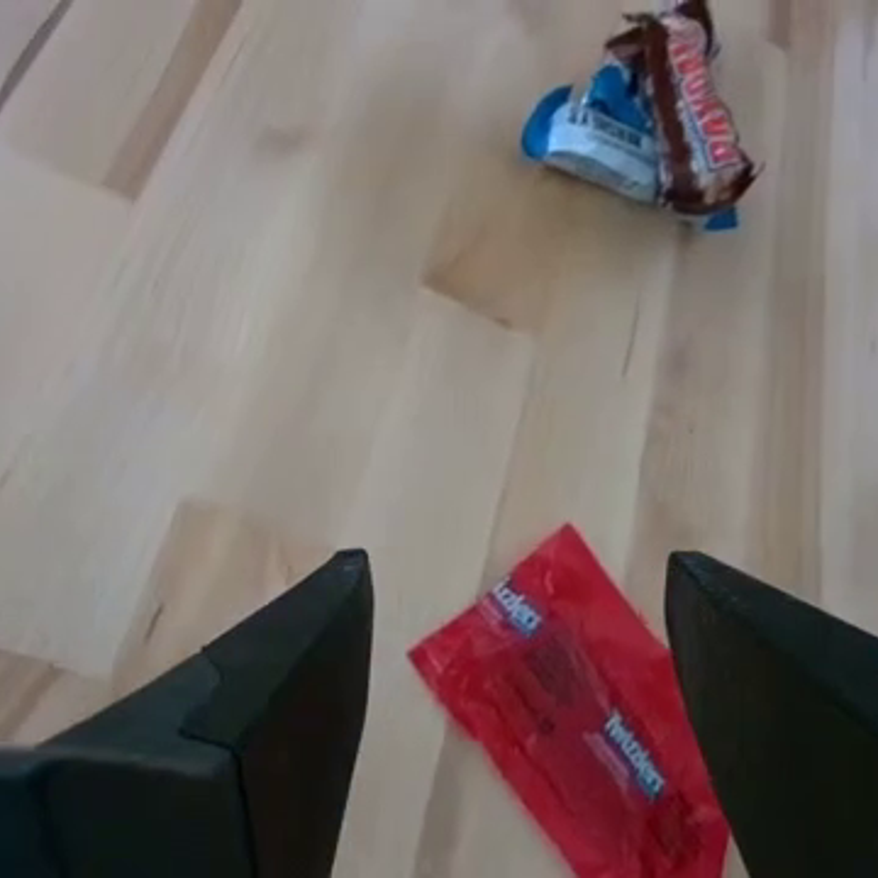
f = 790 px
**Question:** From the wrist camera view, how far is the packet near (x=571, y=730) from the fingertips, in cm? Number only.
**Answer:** 12.7

